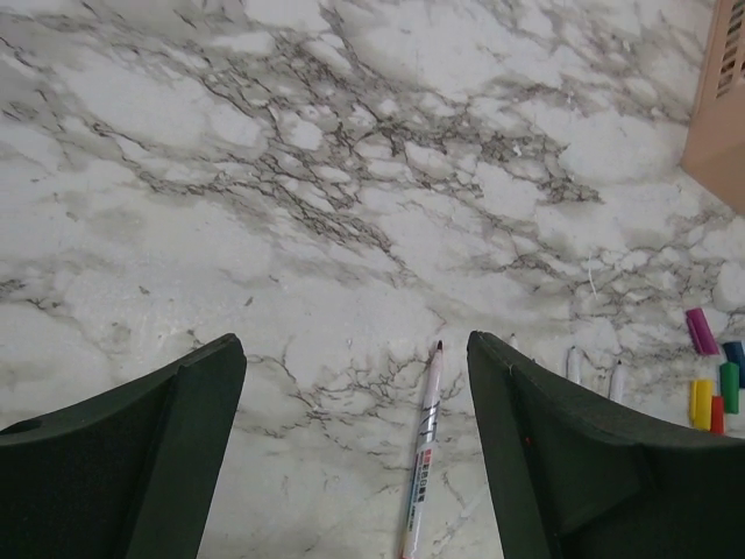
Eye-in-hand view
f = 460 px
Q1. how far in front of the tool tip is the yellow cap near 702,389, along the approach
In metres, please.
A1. ~0.086 metres

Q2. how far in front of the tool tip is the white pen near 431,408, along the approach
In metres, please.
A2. ~0.040 metres

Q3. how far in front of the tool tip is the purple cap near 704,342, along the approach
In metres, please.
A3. ~0.123 metres

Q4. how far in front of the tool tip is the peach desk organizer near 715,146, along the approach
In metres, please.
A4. ~0.274 metres

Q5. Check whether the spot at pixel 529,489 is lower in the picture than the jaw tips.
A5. yes

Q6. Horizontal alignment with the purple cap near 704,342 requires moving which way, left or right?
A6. right

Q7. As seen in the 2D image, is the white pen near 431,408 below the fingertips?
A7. yes

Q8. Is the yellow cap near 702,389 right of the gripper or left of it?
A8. right

